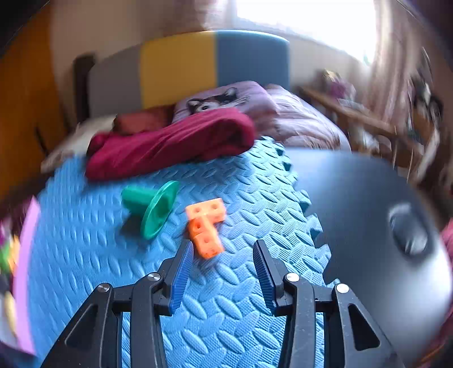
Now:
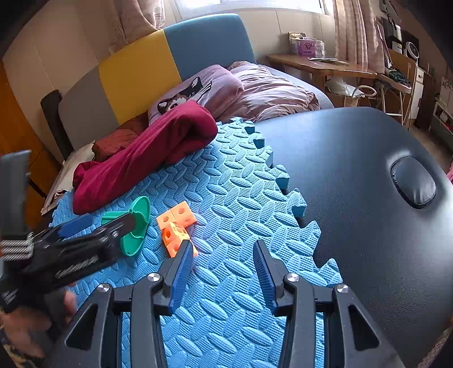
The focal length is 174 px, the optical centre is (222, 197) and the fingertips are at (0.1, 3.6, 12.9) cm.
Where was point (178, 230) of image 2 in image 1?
[209, 223]
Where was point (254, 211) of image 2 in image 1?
[278, 225]
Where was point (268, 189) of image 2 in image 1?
[292, 208]
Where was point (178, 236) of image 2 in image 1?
[209, 230]
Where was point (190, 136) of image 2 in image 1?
[230, 141]
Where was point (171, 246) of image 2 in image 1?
[200, 238]
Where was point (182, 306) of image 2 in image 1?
[195, 301]
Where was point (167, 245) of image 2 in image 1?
[194, 235]
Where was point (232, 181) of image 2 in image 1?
[261, 193]
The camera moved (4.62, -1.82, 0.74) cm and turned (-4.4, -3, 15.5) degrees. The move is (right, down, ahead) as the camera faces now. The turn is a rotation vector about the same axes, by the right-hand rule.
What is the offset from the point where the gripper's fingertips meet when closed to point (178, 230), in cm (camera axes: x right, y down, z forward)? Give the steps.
Match in image 1: (209, 223)
Lens distortion: small
Corrected for the turn = (209, 223) rotated by (4.4, 3, -15.5) degrees = (224, 211)
Shift in x = 224 - 178 = 46 px
Pixels from centre = 224 - 222 = 2 px
Depth = (focal length * move right - pixels from centre * move ahead) / shift = (174 * 4.62 - 2 * 0.74) / 46 = (803.88 - 1.48) / 46 = 802.4 / 46 = 17.4 cm
Right of the camera ~ -4.6 cm
Down from the camera ~ 3.4 cm
From the fingertips = (right, down, depth) - fingertips = (-4.6, 3.4, 17.4) - (0.1, 3.6, 12.9) = (-4.7, -0.2, 4.5) cm
Is that point where the fingertips would close? no
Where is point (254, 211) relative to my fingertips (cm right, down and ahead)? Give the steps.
Match in image 1: (278, 225)
Lens distortion: small
Corrected for the turn = (278, 225) rotated by (4.4, 3, -15.5) degrees = (292, 195)
Shift in x = 292 - 254 = 38 px
Pixels from centre = 292 - 222 = 70 px
Depth = (focal length * move right - pixels from centre * move ahead) / shift = (174 * 4.62 - 70 * 0.74) / 38 = (803.88 - 51.8) / 38 = 752.08 / 38 = 19.8 cm
Right of the camera = (x - centre x) * depth / focal length = (254 - 222) * 19.8 / 174 = 3.6 cm
Down from the camera = (y - centre y) * depth / focal length = (211 - 197) * 19.8 / 174 = 1.6 cm
From the fingertips = (right, down, depth) - fingertips = (3.6, 1.6, 19.8) - (0.1, 3.6, 12.9) = (3.5, -2.0, 6.9) cm
Is that point where the fingertips would close? no
